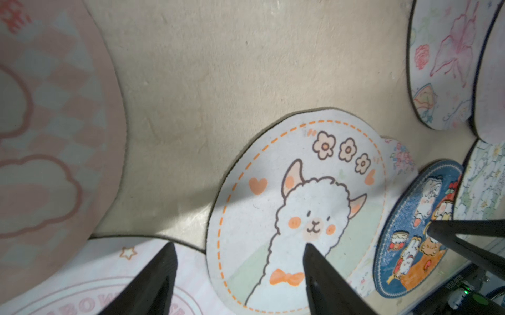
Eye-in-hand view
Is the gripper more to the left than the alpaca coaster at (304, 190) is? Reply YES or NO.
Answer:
YES
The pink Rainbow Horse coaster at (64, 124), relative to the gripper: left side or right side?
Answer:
left
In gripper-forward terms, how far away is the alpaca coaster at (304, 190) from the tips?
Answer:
49 mm
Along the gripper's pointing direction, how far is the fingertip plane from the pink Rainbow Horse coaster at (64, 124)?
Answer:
14 mm
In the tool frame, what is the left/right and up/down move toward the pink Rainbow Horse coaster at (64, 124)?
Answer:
left: 82 mm; up: 63 mm
